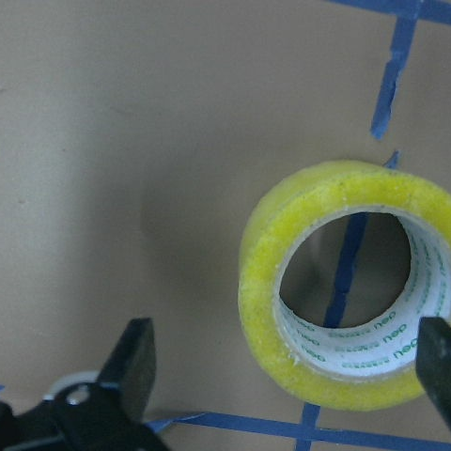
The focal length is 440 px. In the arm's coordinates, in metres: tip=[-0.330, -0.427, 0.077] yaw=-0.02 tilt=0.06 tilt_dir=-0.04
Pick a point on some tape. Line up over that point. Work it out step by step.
Tape: at (350, 368)
Spot straight below the gripper: (277, 300)
Gap right in the image ≈ 0.035 m
Gap up in the image ≈ -0.038 m
Image right, in the arm's axes = (cos(yaw), sin(yaw)) = (cos(-0.02), sin(-0.02)) = (1.000, -0.020)
Image up, in the arm's axes = (-sin(yaw), cos(yaw)) = (0.020, 1.000)
Move = gap right · image right + gap up · image up = 0.035 · (1.000, -0.020) + (-0.038) · (0.020, 1.000) = (0.034, -0.039) m
Target = tip + move = (-0.330, -0.427) + (0.034, -0.039) = (-0.296, -0.466) m
Length of the move = √(0.034² + (-0.039)²) = 0.052 m
Lined up already (within 0.02 m)? 0.052 ≥ 0.02, so no
